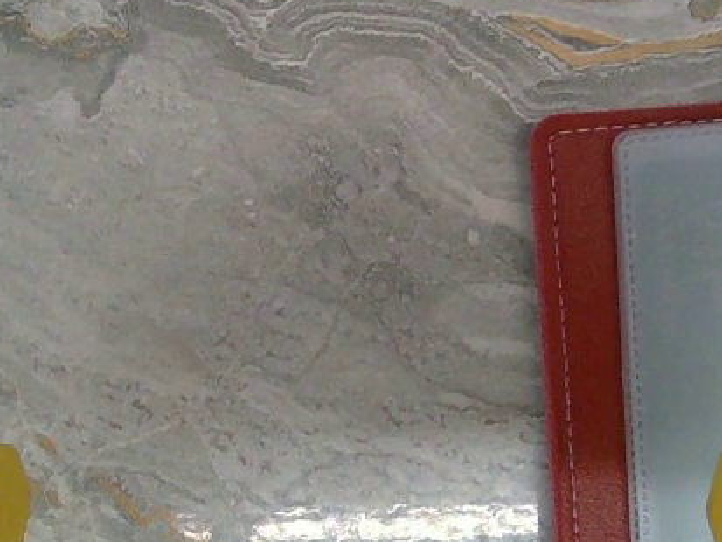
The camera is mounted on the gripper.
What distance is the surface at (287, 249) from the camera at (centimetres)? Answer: 12.5 centimetres.
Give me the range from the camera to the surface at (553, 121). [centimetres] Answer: Roughly 11.8 centimetres from the viewpoint.
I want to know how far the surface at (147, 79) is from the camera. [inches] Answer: Its depth is about 4.8 inches.
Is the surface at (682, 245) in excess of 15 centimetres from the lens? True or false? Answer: False.
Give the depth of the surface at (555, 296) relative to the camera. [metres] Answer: The surface at (555, 296) sits about 0.122 metres away.
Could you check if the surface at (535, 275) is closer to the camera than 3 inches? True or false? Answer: False.
